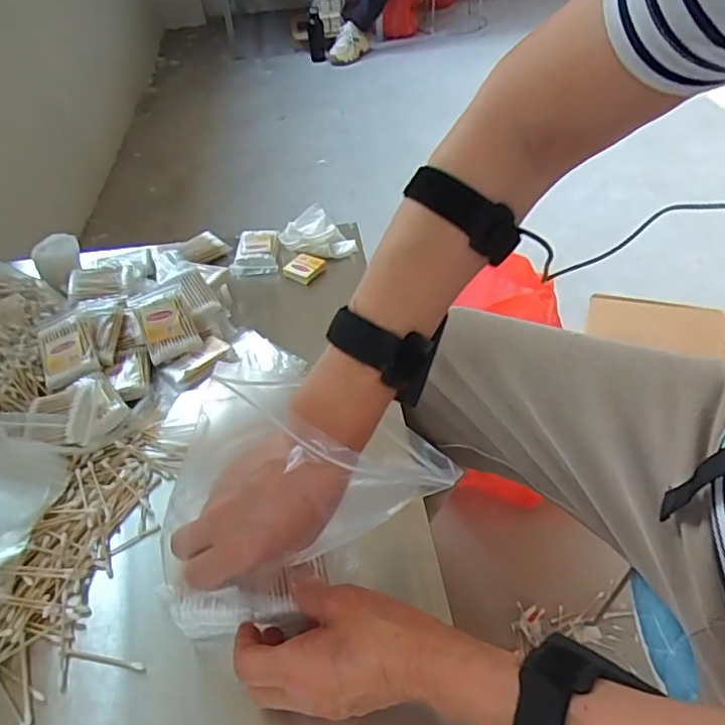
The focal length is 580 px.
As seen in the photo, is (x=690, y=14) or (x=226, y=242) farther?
(x=226, y=242)

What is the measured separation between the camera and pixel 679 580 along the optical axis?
41.3 centimetres

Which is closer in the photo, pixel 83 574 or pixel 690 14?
pixel 690 14

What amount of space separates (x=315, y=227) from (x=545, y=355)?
399 millimetres

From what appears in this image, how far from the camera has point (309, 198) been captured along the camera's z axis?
2.02 m

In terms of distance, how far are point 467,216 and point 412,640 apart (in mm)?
236

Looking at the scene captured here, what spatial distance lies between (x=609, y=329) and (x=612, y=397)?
81.6 cm

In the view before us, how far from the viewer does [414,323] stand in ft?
1.09

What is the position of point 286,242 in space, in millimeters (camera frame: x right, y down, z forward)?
(-106, -167, 798)

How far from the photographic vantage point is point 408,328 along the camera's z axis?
13.03 inches

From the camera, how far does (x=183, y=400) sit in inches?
22.71

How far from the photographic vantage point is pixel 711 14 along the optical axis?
0.22 metres

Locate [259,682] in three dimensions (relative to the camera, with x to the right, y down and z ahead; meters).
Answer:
(-0.064, 0.197, 0.348)

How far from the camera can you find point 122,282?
713 millimetres

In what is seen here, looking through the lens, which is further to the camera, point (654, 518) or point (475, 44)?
point (475, 44)

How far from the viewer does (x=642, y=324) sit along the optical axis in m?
1.23

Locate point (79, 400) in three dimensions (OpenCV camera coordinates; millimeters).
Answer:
(-278, 37, 554)

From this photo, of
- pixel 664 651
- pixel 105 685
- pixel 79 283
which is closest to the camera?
pixel 105 685

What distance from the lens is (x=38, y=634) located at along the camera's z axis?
0.43 metres

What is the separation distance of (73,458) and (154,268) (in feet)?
1.06

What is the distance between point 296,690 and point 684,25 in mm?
378

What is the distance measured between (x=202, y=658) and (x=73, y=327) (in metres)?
0.38

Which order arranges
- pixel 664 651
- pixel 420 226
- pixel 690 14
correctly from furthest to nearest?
pixel 664 651 → pixel 420 226 → pixel 690 14
